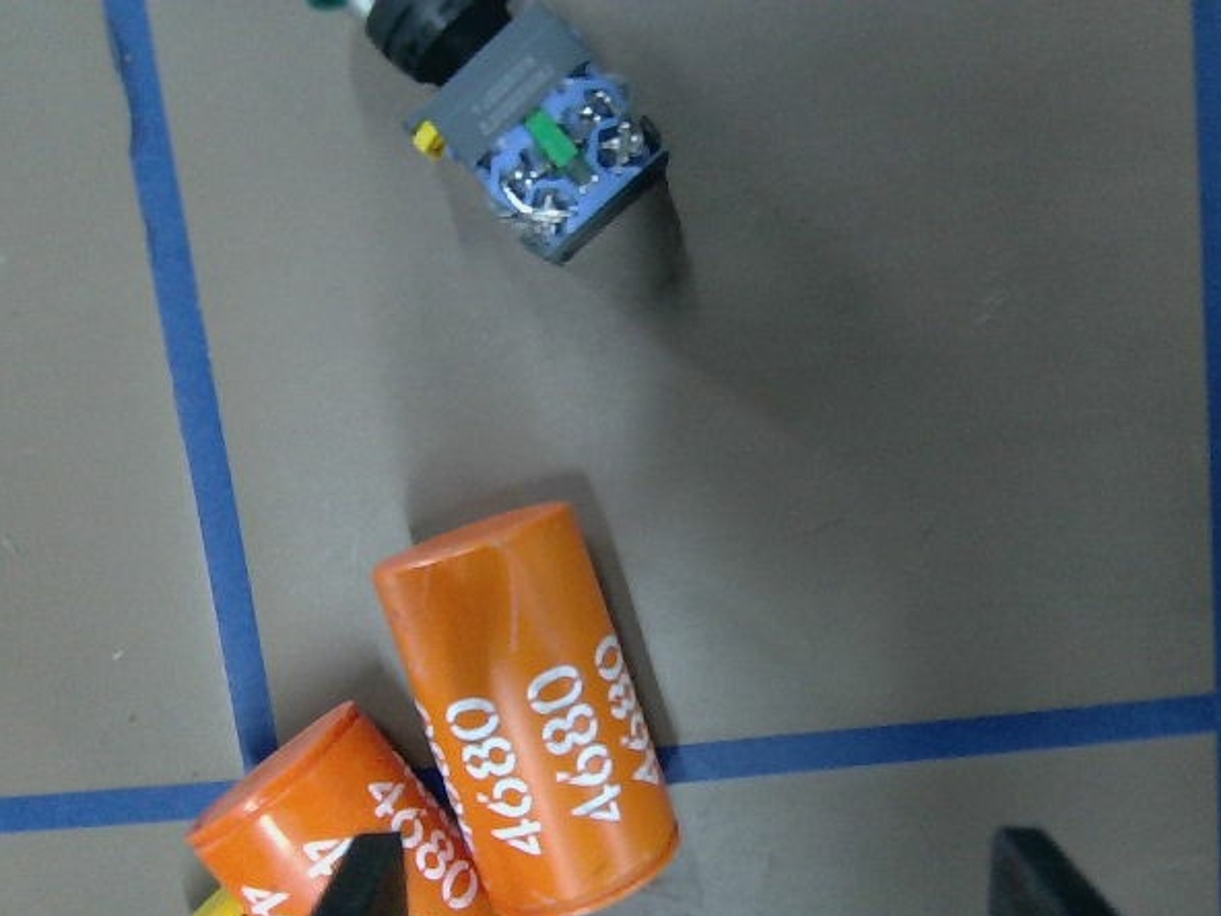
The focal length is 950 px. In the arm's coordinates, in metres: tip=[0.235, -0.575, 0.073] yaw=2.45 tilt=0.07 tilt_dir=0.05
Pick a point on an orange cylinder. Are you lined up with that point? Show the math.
Orange cylinder: at (496, 613)
Going straight down, the gripper lands at: (694, 687)
Offset right in the image: about -0.040 m
Offset up in the image: about 0.031 m
Image right, in the arm's axes = (cos(yaw), sin(yaw)) = (cos(2.45), sin(2.45)) = (-0.770, 0.638)
Image up, in the arm's axes = (-sin(yaw), cos(yaw)) = (-0.638, -0.770)
Move = offset right * image right + offset up * image up = -0.040 * (-0.770, 0.638) + 0.031 * (-0.638, -0.770) = (0.011, -0.049) m
Goal = tip + move = (0.235, -0.575) + (0.011, -0.049) = (0.246, -0.624) m
Length of the move = sqrt(0.011^2 + (-0.049)^2) = 0.050 m
Lined up (within 0.02 m)? 0.050 >= 0.02, so no
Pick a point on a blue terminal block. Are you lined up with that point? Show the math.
Blue terminal block: at (529, 114)
Going straight down, the gripper lands at: (694, 687)
Offset right in the image: about -0.033 m
Offset up in the image: about 0.128 m
Image right, in the arm's axes = (cos(yaw), sin(yaw)) = (cos(2.45), sin(2.45)) = (-0.770, 0.638)
Image up, in the arm's axes = (-sin(yaw), cos(yaw)) = (-0.638, -0.770)
Move = offset right * image right + offset up * image up = -0.033 * (-0.770, 0.638) + 0.128 * (-0.638, -0.770) = (-0.056, -0.120) m
Goal = tip + move = (0.235, -0.575) + (-0.056, -0.120) = (0.179, -0.695) m
Length of the move = sqrt((-0.056)^2 + (-0.120)^2) = 0.132 m
Lined up (within 0.02 m)? 0.132 >= 0.02, so no
